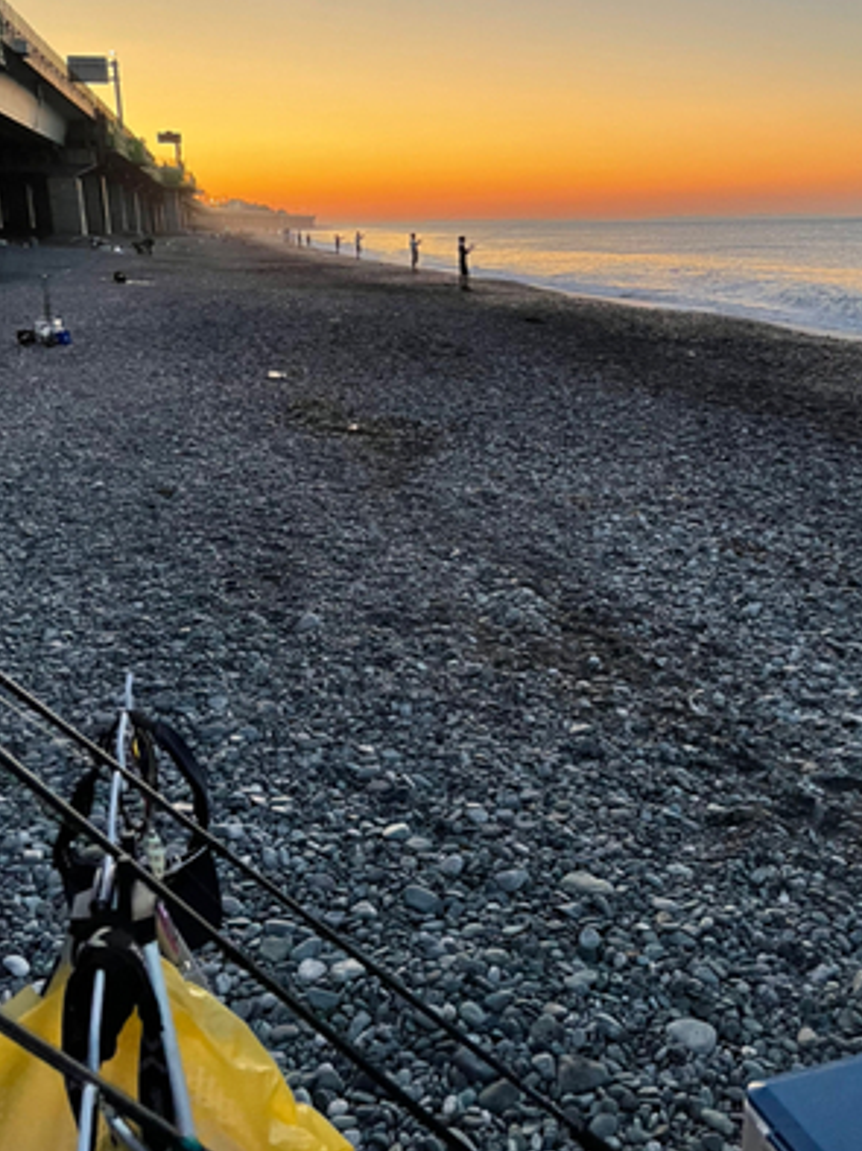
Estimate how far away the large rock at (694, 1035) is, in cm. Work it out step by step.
Edges: (666, 1035), (717, 1035)
Actual span ≈ 20.3 cm
Apparent span = 717 - 666 = 51 px
Focal length ≈ 1020 px
Distance from the camera = focal length × actual span / apparent span = 1020 × 20.3 / 51 = 406.0 cm
